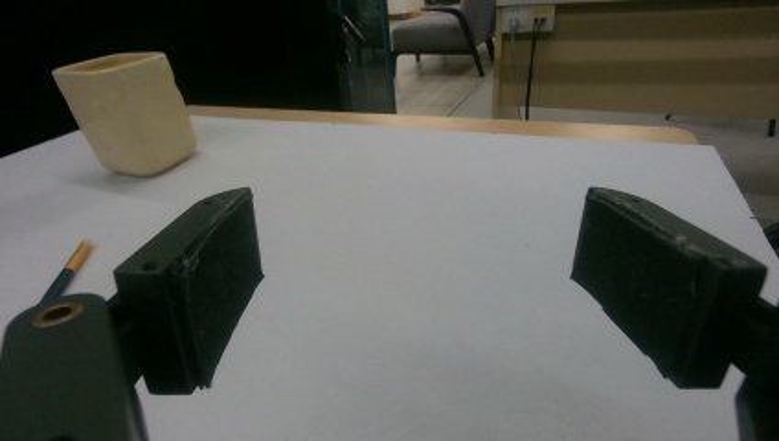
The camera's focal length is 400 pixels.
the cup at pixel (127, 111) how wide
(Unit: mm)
106
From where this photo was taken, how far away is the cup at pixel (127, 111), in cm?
38.3
